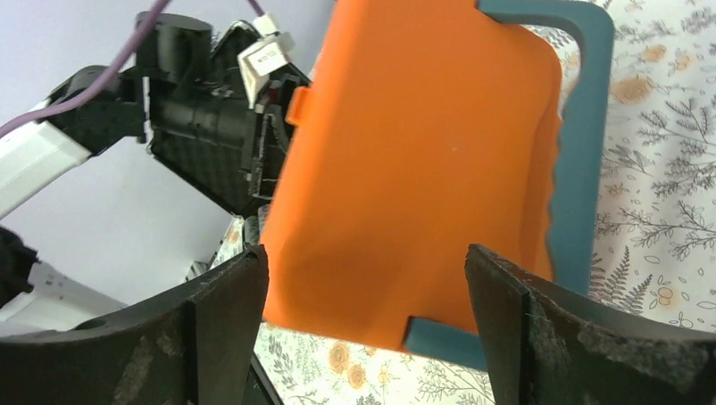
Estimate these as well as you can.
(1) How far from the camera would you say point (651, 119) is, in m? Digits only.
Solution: 0.332
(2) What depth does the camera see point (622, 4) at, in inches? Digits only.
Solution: 15.3
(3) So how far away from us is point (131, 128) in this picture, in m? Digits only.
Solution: 0.395
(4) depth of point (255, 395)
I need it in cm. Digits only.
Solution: 60.0
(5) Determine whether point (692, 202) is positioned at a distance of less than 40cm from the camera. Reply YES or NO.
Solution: YES
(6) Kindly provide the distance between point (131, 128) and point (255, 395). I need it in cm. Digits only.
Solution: 43.3
